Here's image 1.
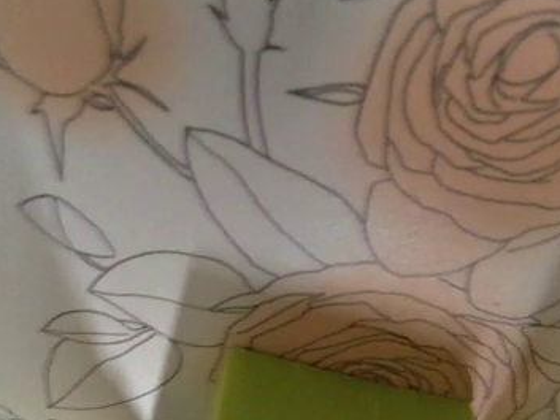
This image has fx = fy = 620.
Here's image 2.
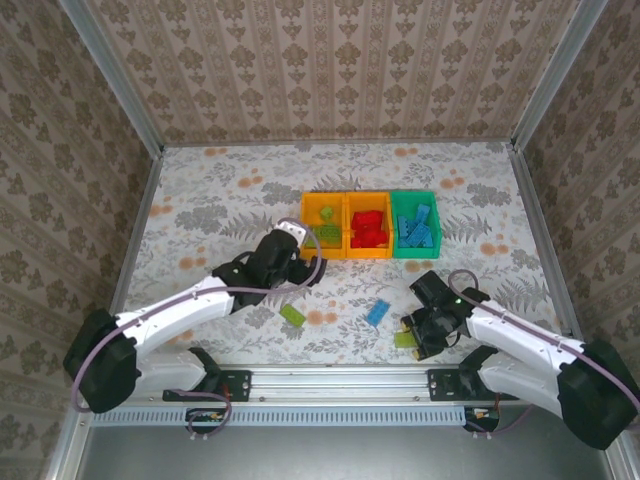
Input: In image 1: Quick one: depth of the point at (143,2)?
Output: I'd estimate 48 mm.
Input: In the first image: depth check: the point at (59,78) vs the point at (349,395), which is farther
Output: It's the point at (349,395).
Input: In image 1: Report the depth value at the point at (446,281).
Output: Looks like 62 mm.
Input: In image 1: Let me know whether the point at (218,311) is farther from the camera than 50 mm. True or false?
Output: true
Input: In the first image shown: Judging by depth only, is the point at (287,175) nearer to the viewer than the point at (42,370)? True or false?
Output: true
